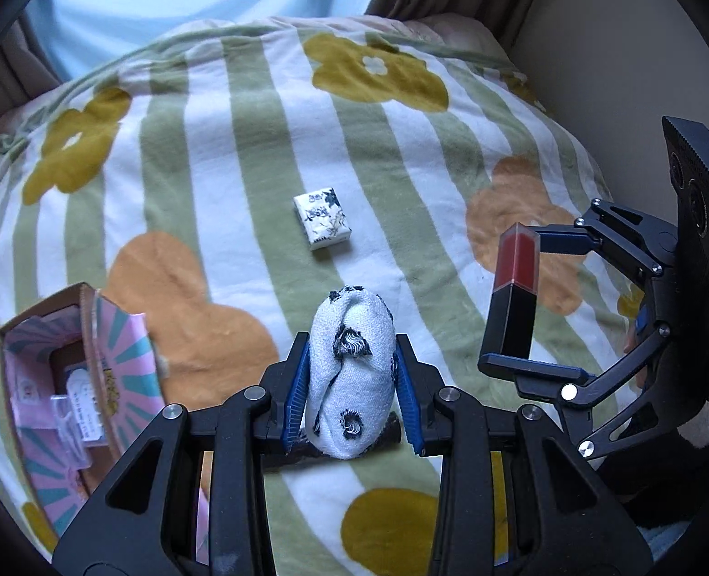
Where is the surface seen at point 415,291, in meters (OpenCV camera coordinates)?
(0.070, 0.004, 0.316)

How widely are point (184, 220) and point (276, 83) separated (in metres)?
0.263

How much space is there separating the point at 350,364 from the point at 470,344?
25.4 cm

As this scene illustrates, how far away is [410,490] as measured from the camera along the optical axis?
0.226 m

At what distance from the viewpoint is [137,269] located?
0.248 metres

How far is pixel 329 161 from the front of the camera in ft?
1.090

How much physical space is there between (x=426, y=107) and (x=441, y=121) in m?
0.040

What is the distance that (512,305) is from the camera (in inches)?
4.99

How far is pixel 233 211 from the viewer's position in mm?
296

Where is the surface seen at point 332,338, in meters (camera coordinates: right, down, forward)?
(-0.008, 0.018, 0.099)

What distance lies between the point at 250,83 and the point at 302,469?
0.528 m

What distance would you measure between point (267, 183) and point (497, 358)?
0.305 metres

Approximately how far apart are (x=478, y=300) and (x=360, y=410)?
282 millimetres

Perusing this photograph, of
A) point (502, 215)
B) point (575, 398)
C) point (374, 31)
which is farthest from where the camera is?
point (374, 31)

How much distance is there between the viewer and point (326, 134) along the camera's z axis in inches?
12.86

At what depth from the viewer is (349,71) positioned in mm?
368

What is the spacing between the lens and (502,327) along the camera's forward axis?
0.124 m

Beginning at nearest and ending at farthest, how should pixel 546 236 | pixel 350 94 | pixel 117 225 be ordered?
pixel 546 236 → pixel 117 225 → pixel 350 94

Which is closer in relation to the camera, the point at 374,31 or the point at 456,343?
the point at 456,343

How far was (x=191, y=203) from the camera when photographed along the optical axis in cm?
28.4

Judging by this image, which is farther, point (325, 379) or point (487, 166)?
point (487, 166)

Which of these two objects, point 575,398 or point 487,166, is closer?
point 575,398

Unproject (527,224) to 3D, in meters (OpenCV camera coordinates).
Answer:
(0.277, -0.097, 0.379)
